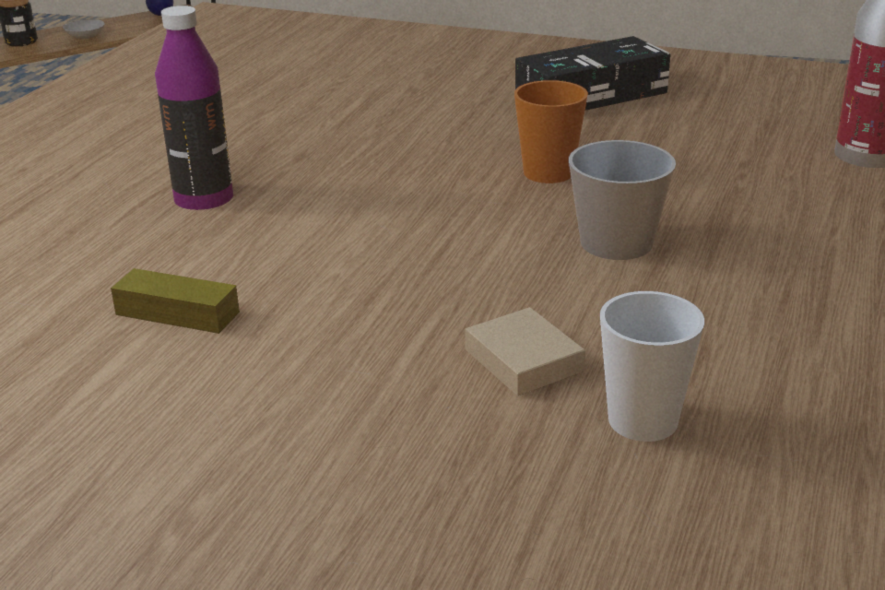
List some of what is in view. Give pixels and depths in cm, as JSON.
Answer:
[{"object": "box", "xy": [602, 70], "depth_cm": 129.5}]

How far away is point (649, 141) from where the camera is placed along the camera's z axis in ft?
4.035

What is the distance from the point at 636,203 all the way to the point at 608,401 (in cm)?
23.8

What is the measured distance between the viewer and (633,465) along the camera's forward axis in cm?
76.2

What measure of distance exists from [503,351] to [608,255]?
0.662 feet

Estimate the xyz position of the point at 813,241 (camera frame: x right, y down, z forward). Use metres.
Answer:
(0.332, -0.048, 1.028)

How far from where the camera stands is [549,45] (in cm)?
151.2

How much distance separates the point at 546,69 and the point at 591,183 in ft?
1.175

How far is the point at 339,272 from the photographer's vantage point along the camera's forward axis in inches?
39.18

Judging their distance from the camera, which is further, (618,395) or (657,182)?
(657,182)

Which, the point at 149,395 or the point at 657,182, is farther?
the point at 657,182

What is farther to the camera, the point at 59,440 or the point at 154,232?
the point at 154,232

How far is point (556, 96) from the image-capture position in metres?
1.155

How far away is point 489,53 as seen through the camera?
1490 mm

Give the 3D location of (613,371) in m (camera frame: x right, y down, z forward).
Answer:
(0.114, 0.051, 0.764)

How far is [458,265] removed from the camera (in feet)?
3.289

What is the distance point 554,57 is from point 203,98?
44.8cm

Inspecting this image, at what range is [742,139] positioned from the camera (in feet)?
4.033
